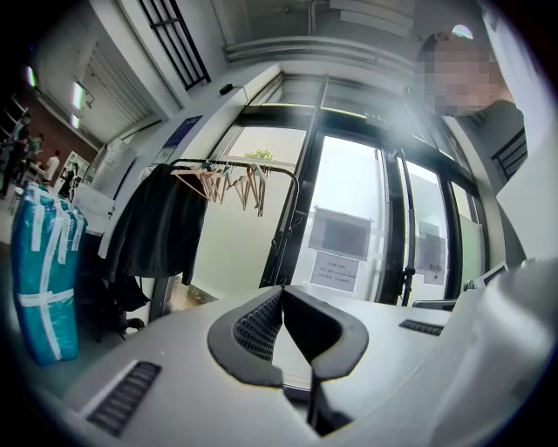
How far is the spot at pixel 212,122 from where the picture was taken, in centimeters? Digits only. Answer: 102.1
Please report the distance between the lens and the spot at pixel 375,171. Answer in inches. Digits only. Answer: 39.5
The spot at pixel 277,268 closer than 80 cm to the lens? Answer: yes
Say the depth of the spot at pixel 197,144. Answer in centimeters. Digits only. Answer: 96.7
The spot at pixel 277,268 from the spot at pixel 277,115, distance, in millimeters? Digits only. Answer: 1600
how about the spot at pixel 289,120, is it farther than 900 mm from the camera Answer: yes
